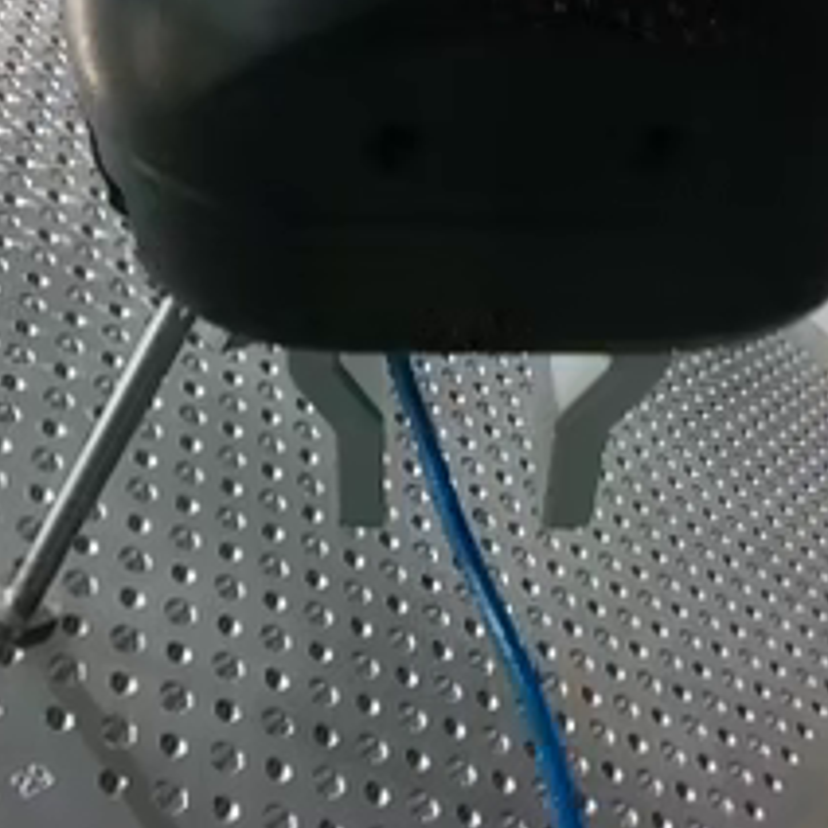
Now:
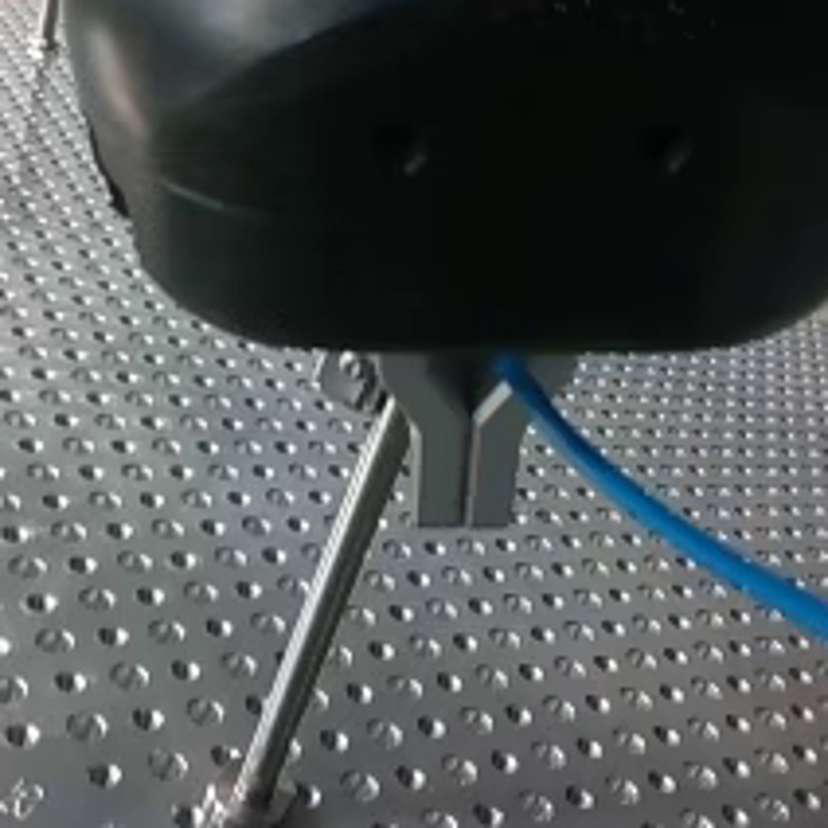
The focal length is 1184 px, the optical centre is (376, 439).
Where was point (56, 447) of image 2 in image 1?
[58, 289]
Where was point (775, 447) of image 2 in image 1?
[783, 555]
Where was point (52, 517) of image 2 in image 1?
[13, 338]
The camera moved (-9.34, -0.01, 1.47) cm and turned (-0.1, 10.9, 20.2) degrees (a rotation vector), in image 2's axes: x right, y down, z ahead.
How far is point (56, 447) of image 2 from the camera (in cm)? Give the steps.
In image 1: (58, 289)
Lens distortion: small
With the camera's turn undone = (58, 289) rotated by (0.1, -10.9, -20.2) degrees = (-232, 445)
Parallax in x = -232 - 56 = -288 px
Pixels from centre = -232 - 376 = -608 px
Depth = (focal length × move right - pixels from centre × move ahead) / parallax = (1184 × (-9.34) - (-608) × 1.47) / (-288) = (-11058.56 - (-893.76)) / (-288) = -10164.8 / (-288) = 35.3 cm
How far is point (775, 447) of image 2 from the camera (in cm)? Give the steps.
In image 1: (783, 555)
Lens distortion: small
With the camera's turn undone = (783, 555) rotated by (0.1, -10.9, -20.2) degrees = (562, 445)
Parallax in x = 562 - 775 = -213 px
Pixels from centre = 562 - 376 = 186 px
Depth = (focal length × move right - pixels from centre × move ahead) / parallax = (1184 × (-9.34) - 186 × 1.47) / (-213) = (-11058.56 - 273.42) / (-213) = -11331.98 / (-213) = 53.2 cm
